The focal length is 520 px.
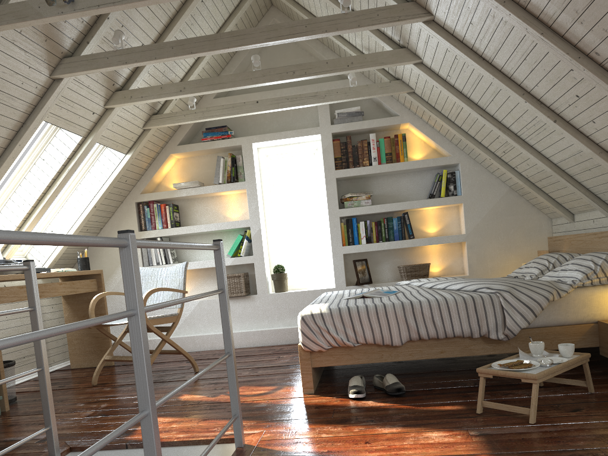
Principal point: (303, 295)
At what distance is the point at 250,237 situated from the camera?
468 centimetres

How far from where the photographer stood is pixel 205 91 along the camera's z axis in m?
3.42

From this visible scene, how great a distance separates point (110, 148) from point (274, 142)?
4.53ft

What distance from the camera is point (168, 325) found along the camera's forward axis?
188 inches

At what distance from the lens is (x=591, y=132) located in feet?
8.47

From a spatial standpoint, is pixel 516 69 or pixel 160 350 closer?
pixel 516 69

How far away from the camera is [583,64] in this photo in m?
2.07

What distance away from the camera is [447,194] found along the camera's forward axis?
14.7 feet

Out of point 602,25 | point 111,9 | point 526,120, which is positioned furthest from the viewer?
point 526,120

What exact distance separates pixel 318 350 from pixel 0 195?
2.55 meters

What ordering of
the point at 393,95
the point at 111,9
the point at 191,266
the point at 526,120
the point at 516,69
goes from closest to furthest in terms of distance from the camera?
the point at 111,9 < the point at 516,69 < the point at 526,120 < the point at 393,95 < the point at 191,266

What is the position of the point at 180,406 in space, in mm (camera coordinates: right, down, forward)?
(-665, 593, 2803)

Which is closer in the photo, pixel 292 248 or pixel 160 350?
pixel 160 350

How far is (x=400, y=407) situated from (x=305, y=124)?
3.09 m

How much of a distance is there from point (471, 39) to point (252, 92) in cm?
256

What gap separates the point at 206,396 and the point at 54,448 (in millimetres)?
917

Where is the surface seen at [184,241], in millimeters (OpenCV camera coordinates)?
(-1123, -512, 4902)

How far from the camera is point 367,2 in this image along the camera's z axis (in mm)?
3058

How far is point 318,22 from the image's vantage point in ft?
8.91

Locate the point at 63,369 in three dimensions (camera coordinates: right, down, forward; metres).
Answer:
(-2.04, 0.62, 4.43)

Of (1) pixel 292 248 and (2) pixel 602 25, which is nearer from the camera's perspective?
(2) pixel 602 25

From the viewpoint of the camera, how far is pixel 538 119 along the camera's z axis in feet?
9.35

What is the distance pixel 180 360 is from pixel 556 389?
2881 millimetres
